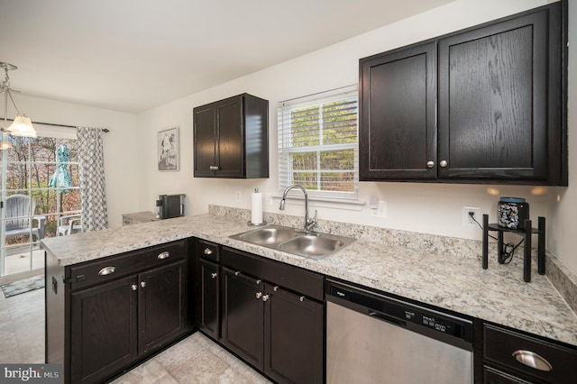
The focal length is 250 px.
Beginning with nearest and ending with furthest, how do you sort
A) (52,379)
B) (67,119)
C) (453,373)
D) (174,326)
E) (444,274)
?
1. (453,373)
2. (444,274)
3. (52,379)
4. (174,326)
5. (67,119)

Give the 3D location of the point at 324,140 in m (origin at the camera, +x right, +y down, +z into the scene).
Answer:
(0.30, -0.44, 2.17)

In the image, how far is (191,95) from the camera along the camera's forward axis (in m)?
3.36

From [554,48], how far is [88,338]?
286cm

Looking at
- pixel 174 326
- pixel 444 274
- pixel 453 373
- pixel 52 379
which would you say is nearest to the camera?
pixel 453 373

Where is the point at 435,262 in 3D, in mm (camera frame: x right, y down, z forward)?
(815, 394, 1417)

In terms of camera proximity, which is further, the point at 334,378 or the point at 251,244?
the point at 251,244

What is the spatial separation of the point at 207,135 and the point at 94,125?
2.54 metres

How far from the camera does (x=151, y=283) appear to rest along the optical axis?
6.23 ft

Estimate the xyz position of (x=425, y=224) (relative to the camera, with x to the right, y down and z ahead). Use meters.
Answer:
(0.90, 0.22, 1.67)

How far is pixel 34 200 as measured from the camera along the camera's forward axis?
11.3ft

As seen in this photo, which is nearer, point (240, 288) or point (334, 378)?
point (334, 378)

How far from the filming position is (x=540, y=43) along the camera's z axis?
3.53 ft

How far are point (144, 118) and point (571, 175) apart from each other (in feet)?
15.8

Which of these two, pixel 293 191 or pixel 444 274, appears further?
pixel 293 191

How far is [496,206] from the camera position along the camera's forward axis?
1.45 meters

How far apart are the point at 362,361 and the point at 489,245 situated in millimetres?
966

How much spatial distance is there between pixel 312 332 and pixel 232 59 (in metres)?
2.31

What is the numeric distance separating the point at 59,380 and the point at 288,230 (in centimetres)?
178

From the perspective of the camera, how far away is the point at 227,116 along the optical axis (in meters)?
2.37

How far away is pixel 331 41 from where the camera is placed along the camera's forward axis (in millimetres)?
2010

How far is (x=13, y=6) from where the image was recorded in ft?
5.17

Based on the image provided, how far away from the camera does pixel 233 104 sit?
2.32m
